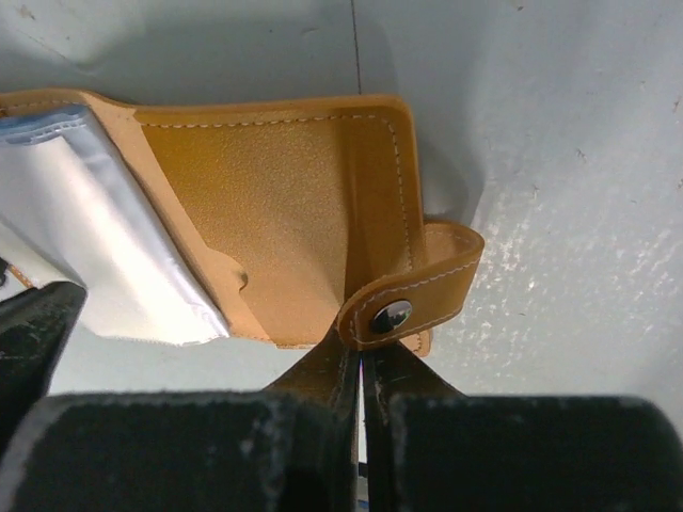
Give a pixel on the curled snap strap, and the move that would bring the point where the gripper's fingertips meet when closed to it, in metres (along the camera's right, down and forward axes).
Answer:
(409,298), offset (0.008, -0.009, -0.053)

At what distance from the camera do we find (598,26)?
0.075m

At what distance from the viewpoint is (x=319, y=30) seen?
0.086 metres

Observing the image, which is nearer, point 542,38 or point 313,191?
point 542,38

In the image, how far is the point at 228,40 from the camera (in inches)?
3.63

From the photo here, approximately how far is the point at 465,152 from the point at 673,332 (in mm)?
87

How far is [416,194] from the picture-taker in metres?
0.102

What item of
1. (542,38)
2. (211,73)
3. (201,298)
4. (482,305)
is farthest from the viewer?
(201,298)

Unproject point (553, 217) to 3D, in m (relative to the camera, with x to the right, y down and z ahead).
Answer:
(0.050, -0.009, 0.106)

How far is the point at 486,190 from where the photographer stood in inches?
4.14

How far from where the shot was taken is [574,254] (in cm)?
11.4

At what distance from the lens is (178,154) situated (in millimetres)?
110

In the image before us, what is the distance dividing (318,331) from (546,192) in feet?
0.293

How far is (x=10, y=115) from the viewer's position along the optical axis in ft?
0.375

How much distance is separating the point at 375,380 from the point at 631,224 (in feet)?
0.231

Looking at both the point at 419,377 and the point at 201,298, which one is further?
the point at 201,298

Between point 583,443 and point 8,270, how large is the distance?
0.641ft

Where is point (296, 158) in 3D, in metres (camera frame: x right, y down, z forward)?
(-0.010, -0.022, 0.103)
